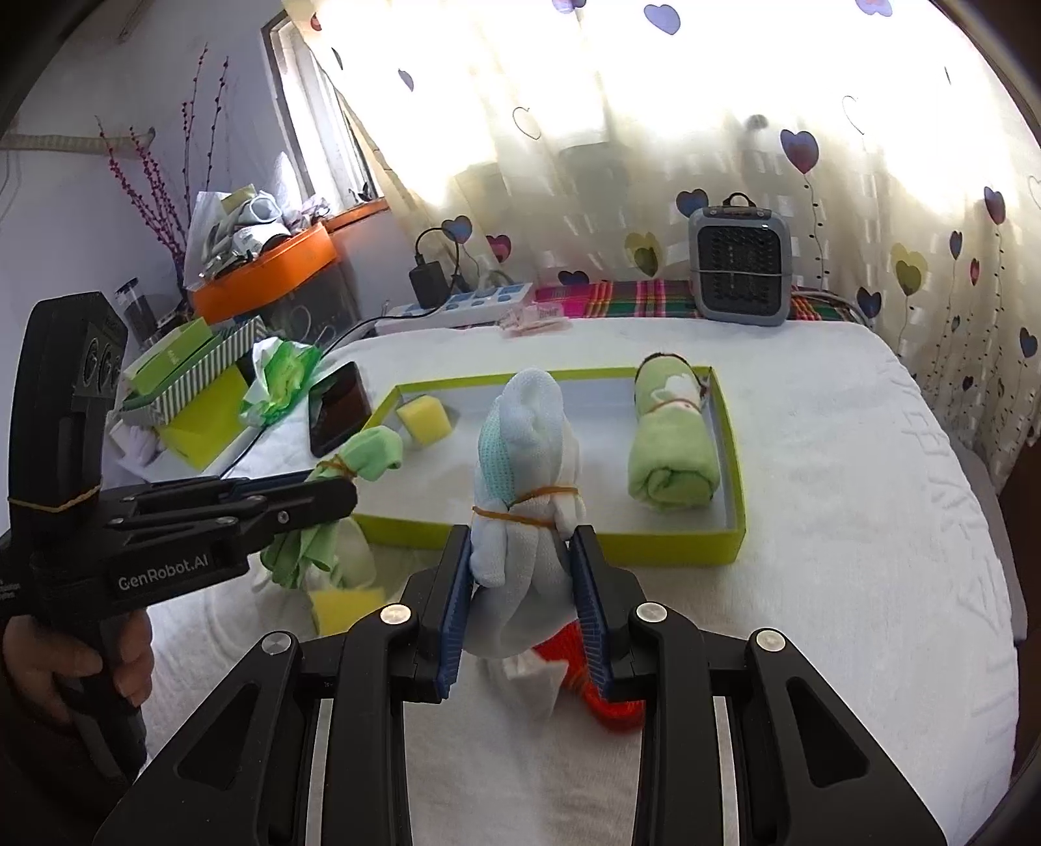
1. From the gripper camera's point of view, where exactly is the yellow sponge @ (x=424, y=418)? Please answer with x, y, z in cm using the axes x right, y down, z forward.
(-7.5, -1.4, 31.7)
